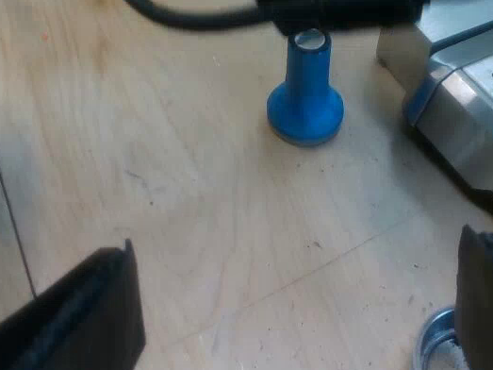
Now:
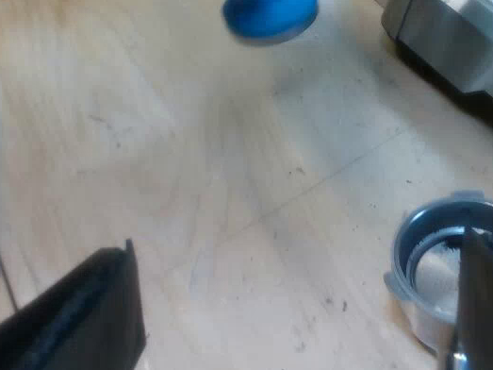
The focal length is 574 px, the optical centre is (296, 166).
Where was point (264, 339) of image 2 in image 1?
out of view
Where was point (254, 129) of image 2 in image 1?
[278, 199]
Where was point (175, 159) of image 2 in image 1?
[204, 223]
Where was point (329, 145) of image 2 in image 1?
[346, 222]
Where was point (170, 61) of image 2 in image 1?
[202, 122]
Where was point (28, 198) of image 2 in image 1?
[66, 249]
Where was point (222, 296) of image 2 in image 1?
[242, 364]
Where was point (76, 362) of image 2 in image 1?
on the gripper
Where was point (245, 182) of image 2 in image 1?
[267, 252]
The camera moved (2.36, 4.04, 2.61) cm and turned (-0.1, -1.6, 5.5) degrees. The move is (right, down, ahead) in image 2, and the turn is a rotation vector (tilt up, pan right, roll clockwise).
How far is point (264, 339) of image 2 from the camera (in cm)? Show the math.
Match in image 1: out of view, so can't triangulate
Depth by eye ≈ 24.6 cm
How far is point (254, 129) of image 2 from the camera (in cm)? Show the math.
Match in image 1: (278, 199)
Lens distortion: small
Without the rotation = (278, 199) rotated by (0.1, 1.6, -5.5) degrees = (297, 199)
Disparity in y = 199 - 129 = 70 px
Pixels from centre = 199 - 166 = 33 px
Depth = (focal length × move down - pixels from centre × move ahead) / disparity = (574 × 4.04 - 33 × 2.61) / 70 = (2318.96 - 86.13) / 70 = 2232.83 / 70 = 31.9 cm
